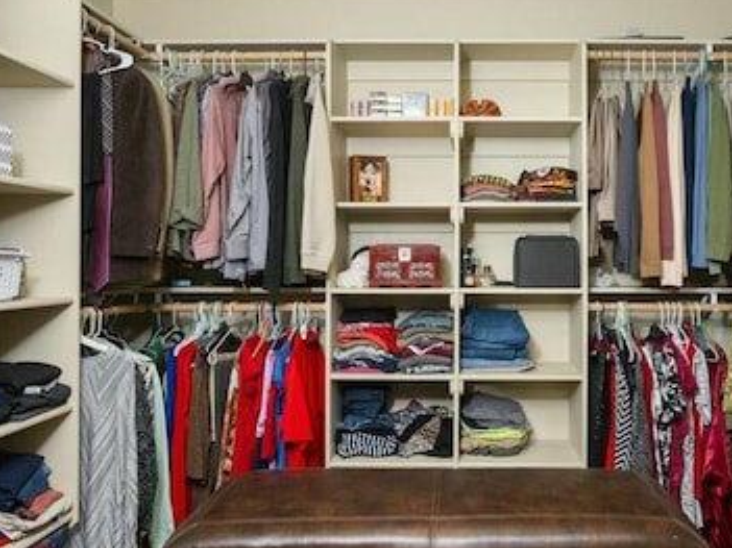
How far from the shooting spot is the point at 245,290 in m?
2.96

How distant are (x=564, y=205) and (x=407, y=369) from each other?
0.93m

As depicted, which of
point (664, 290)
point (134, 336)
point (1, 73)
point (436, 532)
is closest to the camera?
point (436, 532)

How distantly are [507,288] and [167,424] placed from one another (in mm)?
1431

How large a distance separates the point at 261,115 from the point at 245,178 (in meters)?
0.26

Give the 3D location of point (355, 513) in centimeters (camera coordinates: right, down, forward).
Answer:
(-2, 56, 153)

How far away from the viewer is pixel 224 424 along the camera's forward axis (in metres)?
2.68

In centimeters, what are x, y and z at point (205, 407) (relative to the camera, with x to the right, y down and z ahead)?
(-61, 52, 268)

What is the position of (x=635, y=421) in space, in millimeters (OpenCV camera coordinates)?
(1063, 587, 2409)

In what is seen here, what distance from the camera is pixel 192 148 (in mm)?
2666

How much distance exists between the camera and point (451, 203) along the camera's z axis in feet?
8.98

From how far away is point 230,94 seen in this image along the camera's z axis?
8.92 feet

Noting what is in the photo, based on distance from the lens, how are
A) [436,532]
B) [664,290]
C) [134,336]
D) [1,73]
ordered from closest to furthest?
[436,532] → [1,73] → [664,290] → [134,336]

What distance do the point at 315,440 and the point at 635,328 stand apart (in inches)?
57.7

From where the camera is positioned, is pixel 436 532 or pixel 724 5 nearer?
pixel 436 532

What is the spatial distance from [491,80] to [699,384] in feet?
5.35

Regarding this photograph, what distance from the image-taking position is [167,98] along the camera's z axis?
2745 millimetres

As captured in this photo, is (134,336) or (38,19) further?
(134,336)

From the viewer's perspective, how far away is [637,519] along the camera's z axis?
1.41 m

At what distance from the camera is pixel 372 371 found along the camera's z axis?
265cm

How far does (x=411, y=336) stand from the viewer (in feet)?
8.99

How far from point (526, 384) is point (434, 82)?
1.47 metres

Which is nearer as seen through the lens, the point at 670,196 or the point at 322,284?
the point at 670,196
